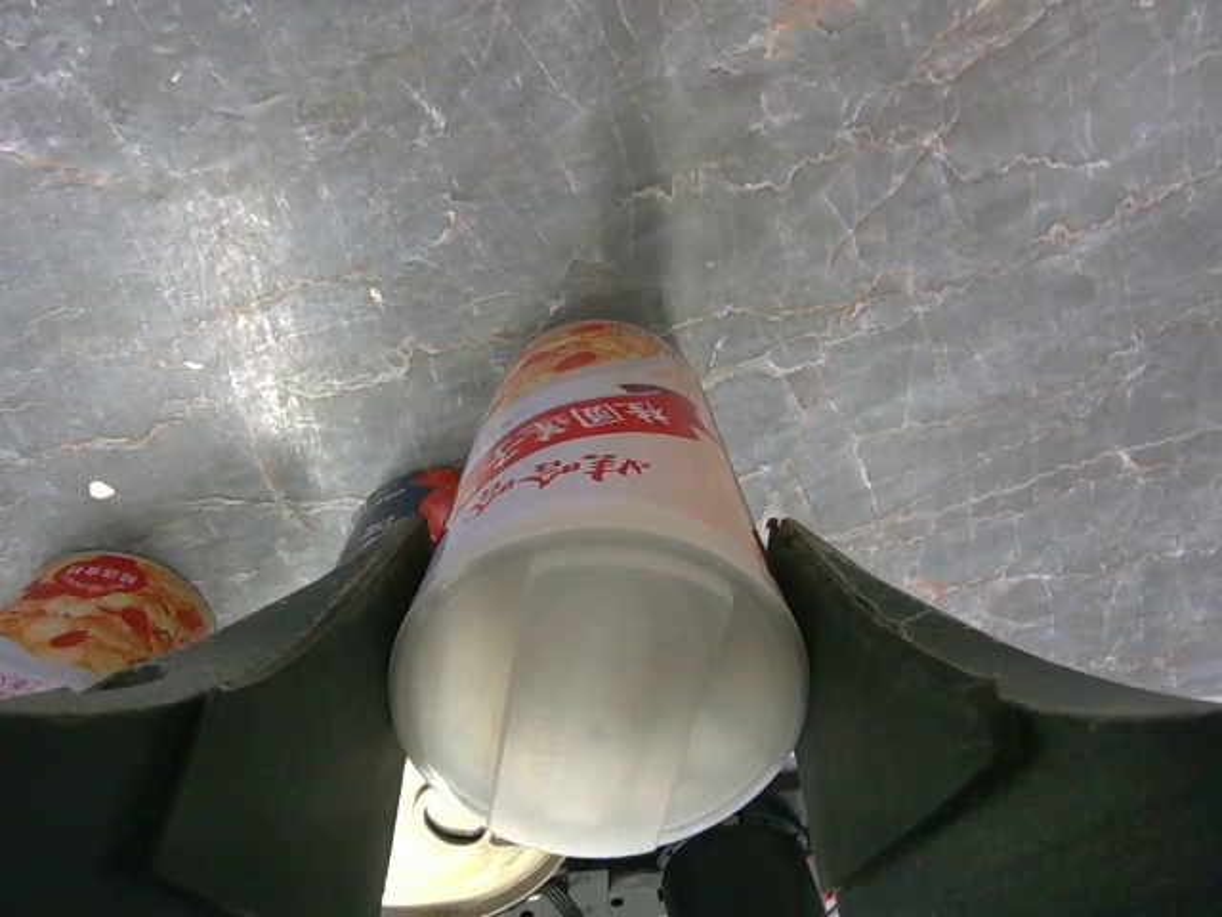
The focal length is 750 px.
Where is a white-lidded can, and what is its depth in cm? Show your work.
Pixel: (600, 658)
Opposite edges: (390, 675), (753, 530)
Size in pixels = √((753 − 390)² + (675 − 530)²) = 391 px
Physical size ≈ 6.1 cm
Distance from the camera = focal length × physical size / size in pixels = 750 × 6.1 / 391 = 11.7 cm
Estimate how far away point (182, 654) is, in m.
0.09
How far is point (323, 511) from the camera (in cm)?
24.9
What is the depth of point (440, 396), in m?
0.24
